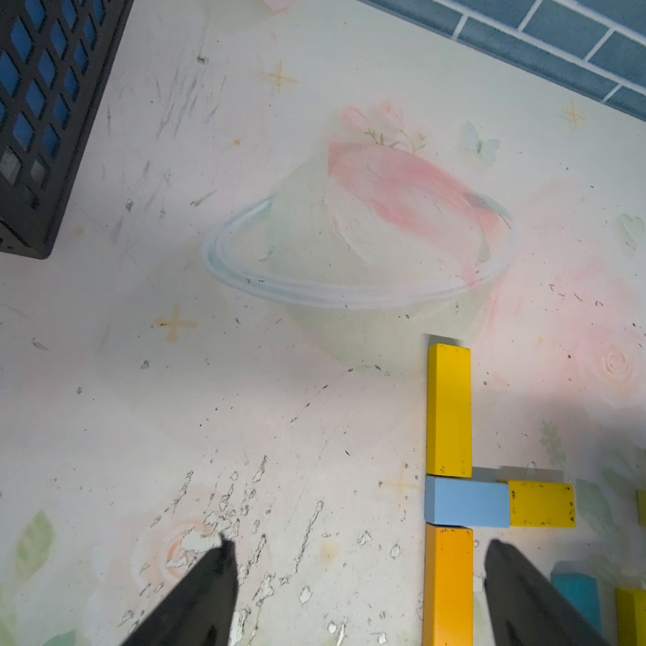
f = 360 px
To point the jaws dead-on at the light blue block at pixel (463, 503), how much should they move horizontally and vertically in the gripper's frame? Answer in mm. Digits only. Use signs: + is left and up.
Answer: (-71, -118)
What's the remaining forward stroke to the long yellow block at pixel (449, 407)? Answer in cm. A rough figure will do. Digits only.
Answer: 15
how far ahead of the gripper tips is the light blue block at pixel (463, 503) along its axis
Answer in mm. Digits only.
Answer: 115
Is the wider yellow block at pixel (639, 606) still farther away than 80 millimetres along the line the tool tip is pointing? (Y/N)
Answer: Y
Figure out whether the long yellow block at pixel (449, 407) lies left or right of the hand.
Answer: right
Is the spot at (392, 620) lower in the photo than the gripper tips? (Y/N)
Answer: Y
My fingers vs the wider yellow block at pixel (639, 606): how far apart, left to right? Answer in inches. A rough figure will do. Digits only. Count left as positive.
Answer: -8
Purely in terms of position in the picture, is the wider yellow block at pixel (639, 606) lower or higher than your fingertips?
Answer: lower
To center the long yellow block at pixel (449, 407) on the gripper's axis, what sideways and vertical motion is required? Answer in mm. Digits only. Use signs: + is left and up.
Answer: (-64, -71)
